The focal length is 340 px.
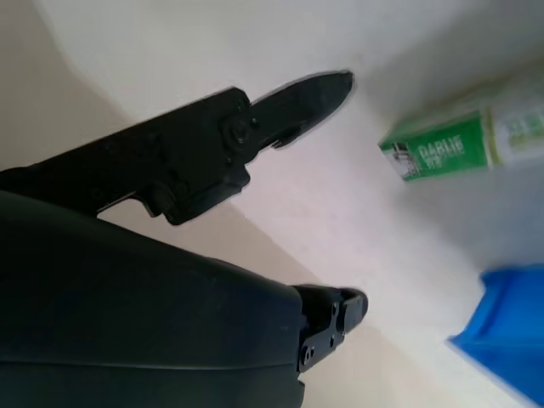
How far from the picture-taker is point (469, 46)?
7.09 inches

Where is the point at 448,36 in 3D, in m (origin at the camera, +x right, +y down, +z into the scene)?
(0.092, -0.092, 0.180)

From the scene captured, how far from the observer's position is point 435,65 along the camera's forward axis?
0.646 feet

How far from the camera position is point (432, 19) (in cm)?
17.6

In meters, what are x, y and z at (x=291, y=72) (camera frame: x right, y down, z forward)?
(0.010, -0.105, 0.265)

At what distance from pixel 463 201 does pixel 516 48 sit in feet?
0.37

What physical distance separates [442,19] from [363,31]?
0.154 feet

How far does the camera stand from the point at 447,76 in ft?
0.64

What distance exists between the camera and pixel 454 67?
0.19m

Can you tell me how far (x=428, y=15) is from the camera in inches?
6.91

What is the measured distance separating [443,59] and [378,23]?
0.04m

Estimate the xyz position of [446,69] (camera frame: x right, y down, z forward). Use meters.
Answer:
(0.098, -0.079, 0.194)

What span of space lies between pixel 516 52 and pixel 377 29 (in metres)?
0.07

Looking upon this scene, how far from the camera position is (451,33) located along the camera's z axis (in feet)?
0.58

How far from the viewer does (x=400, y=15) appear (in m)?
0.18

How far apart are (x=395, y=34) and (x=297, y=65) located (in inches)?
3.26

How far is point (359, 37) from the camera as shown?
0.21 meters
